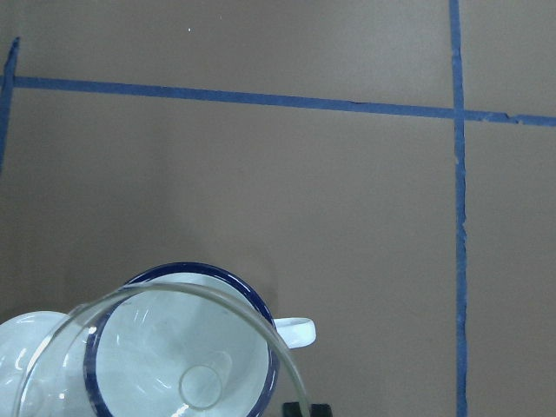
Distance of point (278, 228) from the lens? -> About 34.8 cm
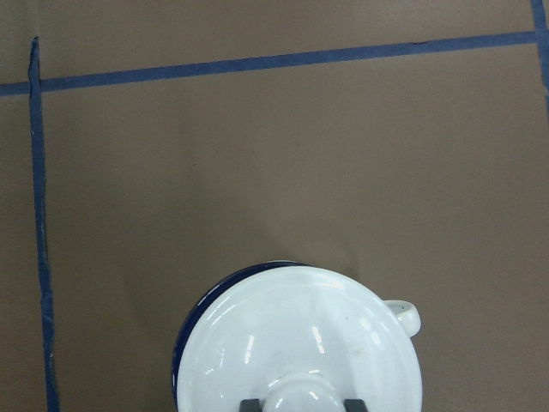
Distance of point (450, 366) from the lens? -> About 29.8 cm
